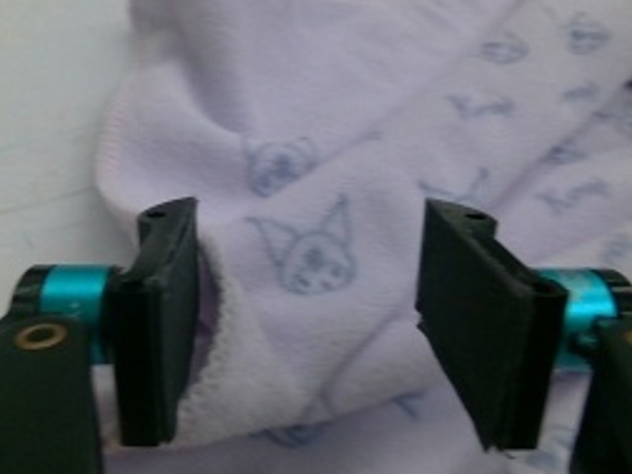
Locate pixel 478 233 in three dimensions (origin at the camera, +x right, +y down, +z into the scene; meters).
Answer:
(0.026, -0.001, 0.089)

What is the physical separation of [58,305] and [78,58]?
141mm

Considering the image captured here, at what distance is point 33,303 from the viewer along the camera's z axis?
0.235 ft

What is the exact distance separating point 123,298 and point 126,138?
9.5 cm

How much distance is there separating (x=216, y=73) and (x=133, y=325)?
0.360 ft

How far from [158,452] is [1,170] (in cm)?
9.4

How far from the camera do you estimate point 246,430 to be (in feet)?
0.32

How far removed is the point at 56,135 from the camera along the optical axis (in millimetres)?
160

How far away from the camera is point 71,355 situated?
0.06 meters

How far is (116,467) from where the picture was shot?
10.9 cm

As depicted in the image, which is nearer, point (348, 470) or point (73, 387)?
point (73, 387)

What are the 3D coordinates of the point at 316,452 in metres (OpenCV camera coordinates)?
(0.000, 0.040, 0.101)

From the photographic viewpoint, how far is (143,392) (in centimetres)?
7.1

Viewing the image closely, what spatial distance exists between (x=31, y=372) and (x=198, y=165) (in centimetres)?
9.8

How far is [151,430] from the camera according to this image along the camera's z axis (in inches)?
2.85

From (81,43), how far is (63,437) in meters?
0.18

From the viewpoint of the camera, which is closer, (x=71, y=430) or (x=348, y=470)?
(x=71, y=430)

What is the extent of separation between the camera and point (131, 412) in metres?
0.07

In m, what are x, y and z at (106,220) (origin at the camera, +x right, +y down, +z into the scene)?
(-0.058, -0.004, 0.144)

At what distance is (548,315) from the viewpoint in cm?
7.4

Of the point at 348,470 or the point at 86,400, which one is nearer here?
the point at 86,400
